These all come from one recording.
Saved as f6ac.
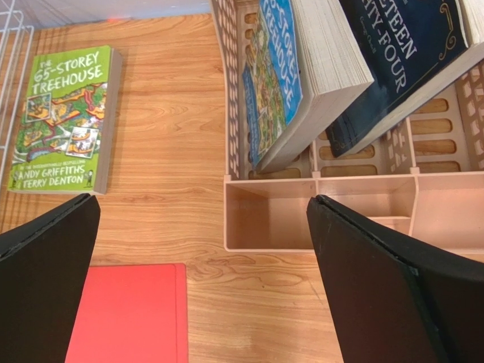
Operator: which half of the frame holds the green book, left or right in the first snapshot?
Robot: left
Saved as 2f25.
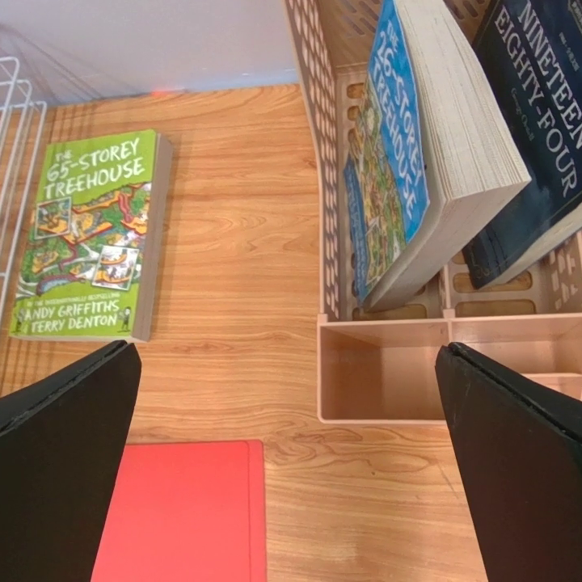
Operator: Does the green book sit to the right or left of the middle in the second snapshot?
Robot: left
